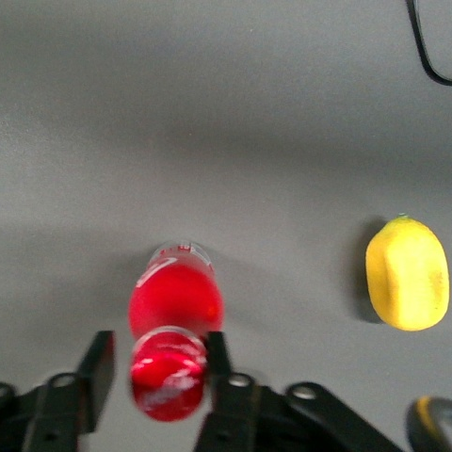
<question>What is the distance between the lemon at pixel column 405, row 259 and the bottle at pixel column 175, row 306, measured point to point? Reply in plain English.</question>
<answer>The bottle at pixel column 175, row 306 lies at a distance from the lemon at pixel column 405, row 259 of about 0.190 m.</answer>
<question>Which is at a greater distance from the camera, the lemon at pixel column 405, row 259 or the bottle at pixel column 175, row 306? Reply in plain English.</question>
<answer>Of the two, the lemon at pixel column 405, row 259 and the bottle at pixel column 175, row 306, the farther is the lemon.</answer>
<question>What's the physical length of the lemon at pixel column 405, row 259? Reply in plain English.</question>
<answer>Measured end to end, the lemon at pixel column 405, row 259 is approximately 0.084 m.</answer>
